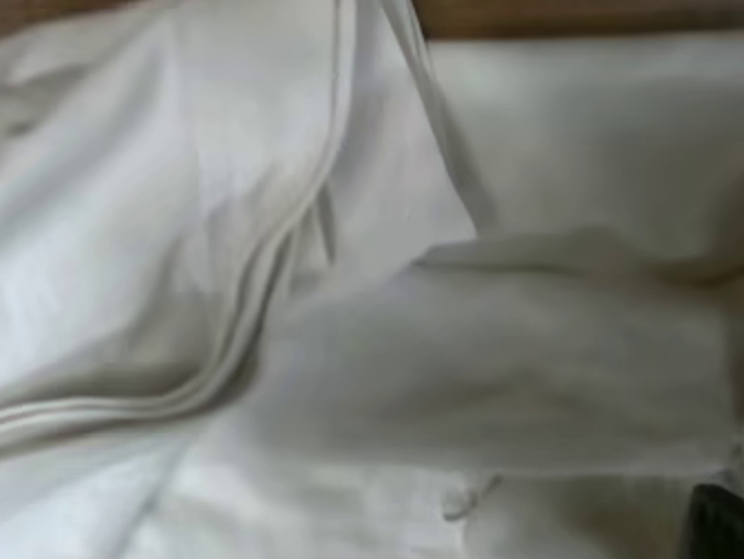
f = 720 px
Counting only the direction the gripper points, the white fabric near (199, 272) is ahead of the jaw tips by 0.072 meters.
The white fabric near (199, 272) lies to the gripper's left.
